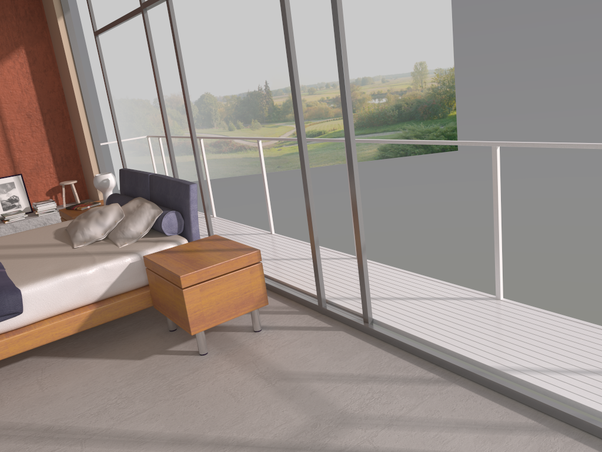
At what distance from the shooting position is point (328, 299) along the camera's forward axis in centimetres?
368

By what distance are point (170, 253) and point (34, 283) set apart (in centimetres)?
85

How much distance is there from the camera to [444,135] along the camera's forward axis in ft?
76.9

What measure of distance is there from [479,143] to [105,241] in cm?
282

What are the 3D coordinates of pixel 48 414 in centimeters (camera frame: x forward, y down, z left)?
(286, 103, 138)

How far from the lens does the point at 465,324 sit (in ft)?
10.1

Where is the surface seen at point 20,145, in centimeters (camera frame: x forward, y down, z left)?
(723, -112, 388)

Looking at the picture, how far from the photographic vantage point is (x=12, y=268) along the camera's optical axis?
3.66m

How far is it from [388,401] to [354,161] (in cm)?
132

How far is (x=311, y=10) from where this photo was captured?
73.3ft

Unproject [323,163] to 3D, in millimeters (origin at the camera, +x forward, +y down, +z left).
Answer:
(24085, -2892, -1046)

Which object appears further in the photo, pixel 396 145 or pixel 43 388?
pixel 396 145

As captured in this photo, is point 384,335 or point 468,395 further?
point 384,335

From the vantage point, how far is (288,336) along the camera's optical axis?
11.1ft

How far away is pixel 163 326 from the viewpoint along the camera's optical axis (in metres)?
3.77

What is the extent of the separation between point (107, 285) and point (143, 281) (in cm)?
24

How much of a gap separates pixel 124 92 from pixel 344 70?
23.0 metres

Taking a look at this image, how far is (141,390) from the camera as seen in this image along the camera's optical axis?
2.97m

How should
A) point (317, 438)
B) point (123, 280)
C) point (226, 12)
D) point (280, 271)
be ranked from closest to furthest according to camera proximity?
point (317, 438) < point (123, 280) < point (280, 271) < point (226, 12)

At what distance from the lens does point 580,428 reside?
2.22 m

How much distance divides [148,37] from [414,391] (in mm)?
3908

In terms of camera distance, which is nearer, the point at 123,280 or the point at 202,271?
the point at 202,271

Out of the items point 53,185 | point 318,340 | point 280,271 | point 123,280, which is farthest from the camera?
point 53,185
